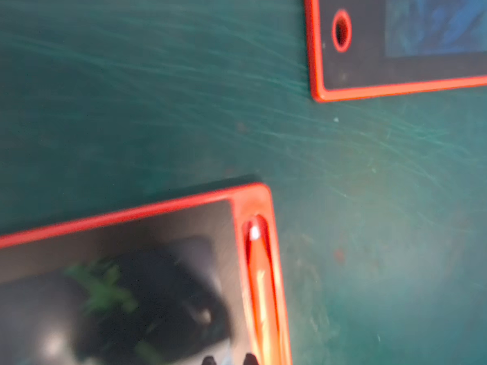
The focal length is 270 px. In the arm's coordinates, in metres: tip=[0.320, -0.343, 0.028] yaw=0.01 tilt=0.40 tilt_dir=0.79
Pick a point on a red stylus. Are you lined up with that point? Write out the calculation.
Red stylus: at (260, 299)
Spot straight below the gripper: (220, 332)
Offset right in the image ~ 0.016 m
Offset up in the image ~ 0.012 m
Image right, in the arm's axes = (cos(yaw), sin(yaw)) = (cos(0.01), sin(0.01)) = (1.000, 0.010)
Image up, in the arm's axes = (-sin(yaw), cos(yaw)) = (-0.010, 1.000)
Move = offset right * image right + offset up * image up = 0.016 * (1.000, 0.010) + 0.012 * (-0.010, 1.000) = (0.016, 0.012) m
Goal = tip + move = (0.320, -0.343) + (0.016, 0.012) = (0.336, -0.331) m
Length of the move = sqrt(0.016**2 + 0.012**2) = 0.02000 m
Lined up (within 0.02 m)? 0.02000 >= 0.02, so no
